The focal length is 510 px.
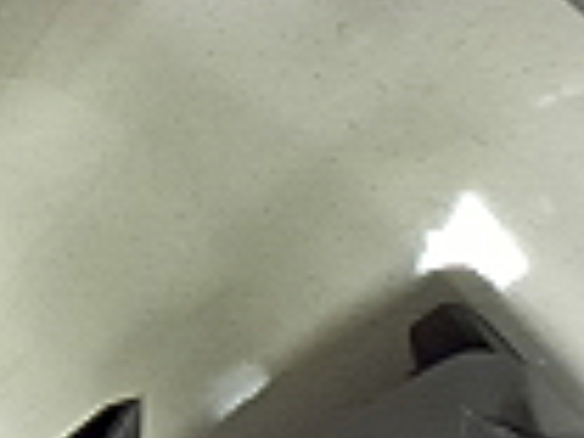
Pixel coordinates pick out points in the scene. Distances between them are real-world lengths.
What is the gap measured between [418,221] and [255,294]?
24.0 cm

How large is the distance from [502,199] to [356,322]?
0.762 ft

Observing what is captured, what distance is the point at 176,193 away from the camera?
28.47 inches

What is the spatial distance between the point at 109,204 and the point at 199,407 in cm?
33.9

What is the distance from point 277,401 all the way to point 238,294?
163 mm

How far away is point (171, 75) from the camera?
69.2cm

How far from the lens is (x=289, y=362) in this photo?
2.359ft

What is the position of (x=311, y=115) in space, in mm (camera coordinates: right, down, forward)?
(24, -134, 657)

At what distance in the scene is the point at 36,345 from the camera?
83.0 centimetres

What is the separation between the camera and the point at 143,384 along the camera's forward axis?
787 millimetres

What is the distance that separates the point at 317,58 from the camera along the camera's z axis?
2.113ft

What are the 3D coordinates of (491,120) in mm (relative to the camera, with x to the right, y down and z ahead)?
(223, -112, 608)

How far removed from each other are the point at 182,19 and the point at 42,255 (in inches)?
17.41

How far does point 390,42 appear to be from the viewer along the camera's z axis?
61.8cm

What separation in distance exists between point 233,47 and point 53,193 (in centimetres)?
37.1

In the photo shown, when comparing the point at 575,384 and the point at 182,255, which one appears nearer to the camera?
the point at 575,384

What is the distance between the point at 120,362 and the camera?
792 millimetres

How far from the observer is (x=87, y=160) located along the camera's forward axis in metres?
0.74

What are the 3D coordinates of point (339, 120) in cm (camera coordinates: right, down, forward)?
(5.8, -12.4, 64.9)

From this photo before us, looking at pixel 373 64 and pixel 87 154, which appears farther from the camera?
pixel 87 154
